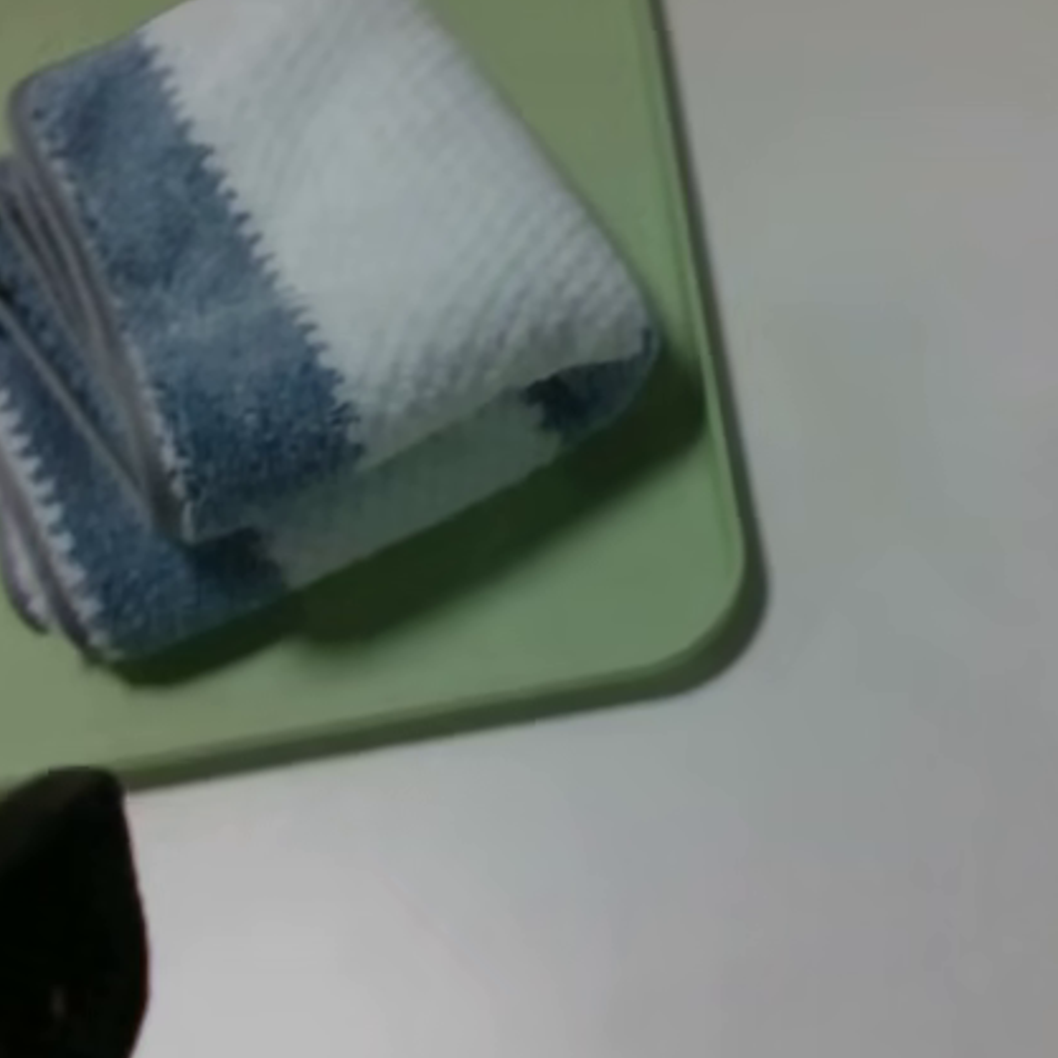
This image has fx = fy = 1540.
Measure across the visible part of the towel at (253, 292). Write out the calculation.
Physical size ≈ 16.1 cm
Opposite edges: (132, 36), (375, 550)
Size in the image = √((375 - 132)² + (550 - 36)²) = 569 px
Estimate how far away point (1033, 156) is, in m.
0.50
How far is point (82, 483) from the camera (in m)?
0.41
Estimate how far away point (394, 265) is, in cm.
39.3
